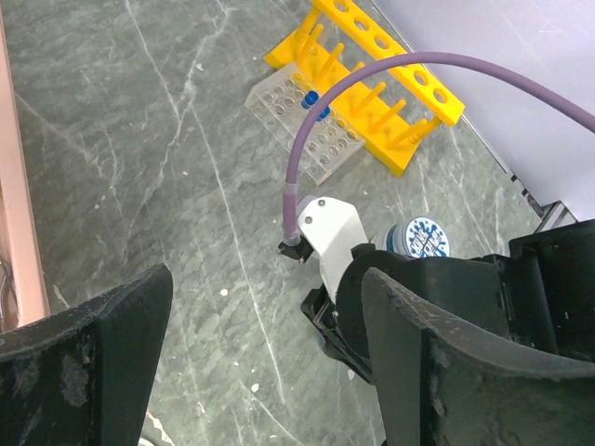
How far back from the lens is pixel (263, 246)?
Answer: 428mm
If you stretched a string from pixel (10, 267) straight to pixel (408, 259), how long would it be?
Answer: 320mm
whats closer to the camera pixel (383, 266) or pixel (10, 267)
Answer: pixel (383, 266)
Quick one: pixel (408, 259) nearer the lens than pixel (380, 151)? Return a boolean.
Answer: true
